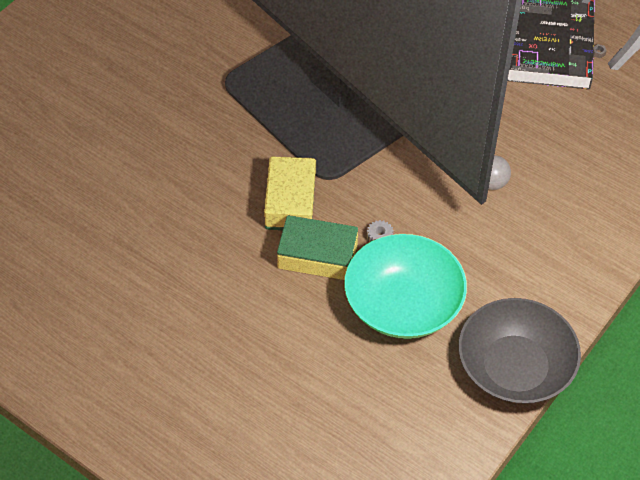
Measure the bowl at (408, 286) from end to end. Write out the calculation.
True size ≈ 13.8 cm
Edges: (345, 286), (466, 286)
Size in pixels = 466 - 345 = 121 px
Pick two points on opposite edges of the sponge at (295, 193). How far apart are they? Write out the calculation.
True size ≈ 5.6 cm
Edges: (266, 192), (313, 195)
Size in pixels = √((313 - 266)² + (195 - 192)²) = 47 px
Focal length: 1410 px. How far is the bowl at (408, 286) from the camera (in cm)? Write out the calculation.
Depth = focal length · true size / size in pixels = 1410 · 13.8 / 121 = 160.8 cm
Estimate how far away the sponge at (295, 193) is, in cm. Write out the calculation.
Depth = focal length · true size / size in pixels = 1410 · 5.6 / 47 = 168.0 cm
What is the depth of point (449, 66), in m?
1.506
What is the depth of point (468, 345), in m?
1.574
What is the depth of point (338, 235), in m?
1.643
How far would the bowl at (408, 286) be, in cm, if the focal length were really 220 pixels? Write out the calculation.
Depth = focal length · true size / size in pixels = 220 · 13.8 / 121 = 25.1 cm
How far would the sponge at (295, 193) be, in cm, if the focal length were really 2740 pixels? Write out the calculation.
Depth = focal length · true size / size in pixels = 2740 · 5.6 / 47 = 326.5 cm
